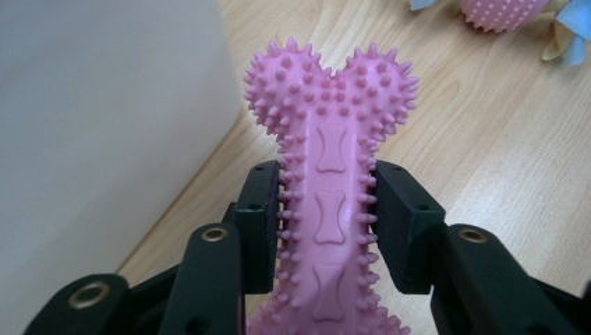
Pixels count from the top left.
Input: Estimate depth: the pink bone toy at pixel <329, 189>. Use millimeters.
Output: I'd say 85 millimeters.
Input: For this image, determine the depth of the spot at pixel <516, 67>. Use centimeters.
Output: 22.3 centimeters from the camera.
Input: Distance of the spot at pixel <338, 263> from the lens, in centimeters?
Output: 8.0 centimeters or so.
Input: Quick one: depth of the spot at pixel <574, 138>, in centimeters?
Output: Looks like 20.4 centimeters.
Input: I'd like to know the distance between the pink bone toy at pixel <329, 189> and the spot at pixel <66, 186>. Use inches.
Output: Just about 3.5 inches.
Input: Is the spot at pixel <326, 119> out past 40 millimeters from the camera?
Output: yes
